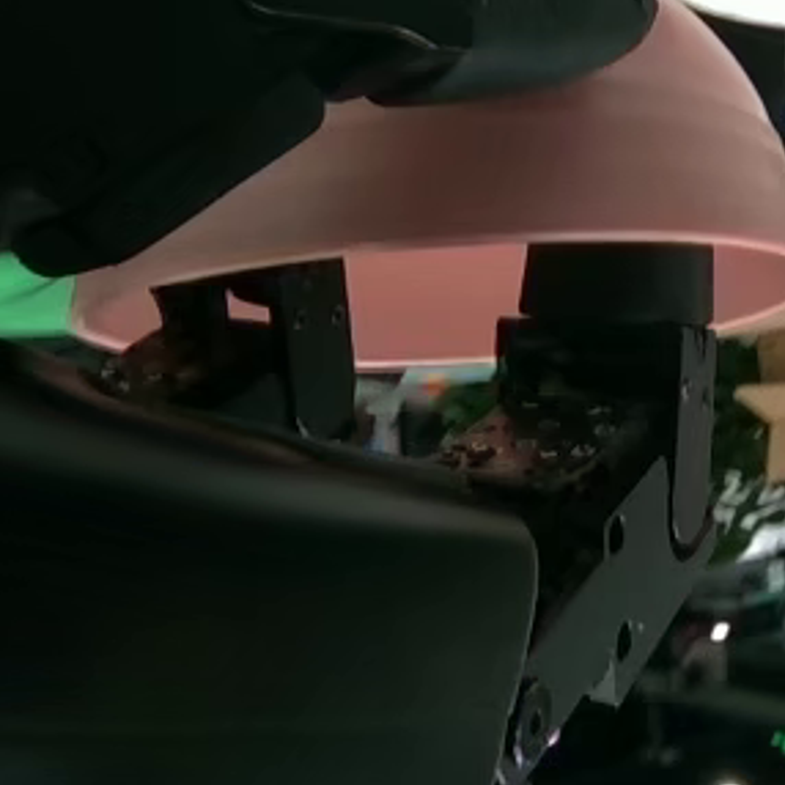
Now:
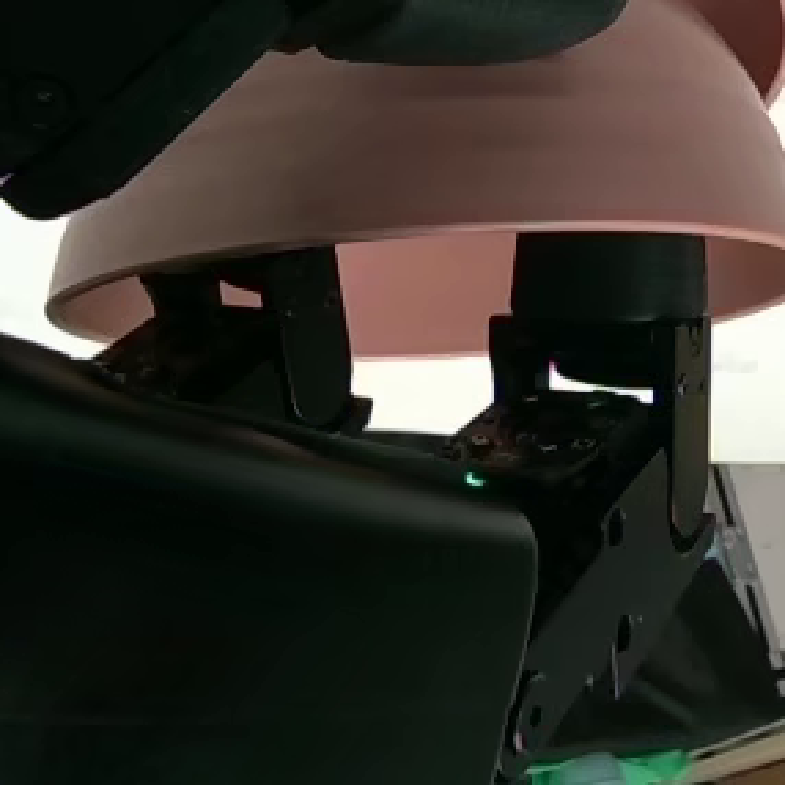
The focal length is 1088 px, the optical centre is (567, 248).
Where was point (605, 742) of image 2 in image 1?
hidden
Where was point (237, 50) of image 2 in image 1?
on the gripper
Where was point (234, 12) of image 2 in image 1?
on the gripper
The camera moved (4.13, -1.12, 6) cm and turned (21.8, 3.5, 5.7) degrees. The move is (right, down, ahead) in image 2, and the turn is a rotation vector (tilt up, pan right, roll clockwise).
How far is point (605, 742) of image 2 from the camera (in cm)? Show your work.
Match in image 1: hidden, so can't triangulate
Depth ≈ 91.4 cm
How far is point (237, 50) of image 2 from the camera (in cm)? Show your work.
Match in image 1: it moves with the camera, so can't triangulate
Depth ≈ 8.6 cm
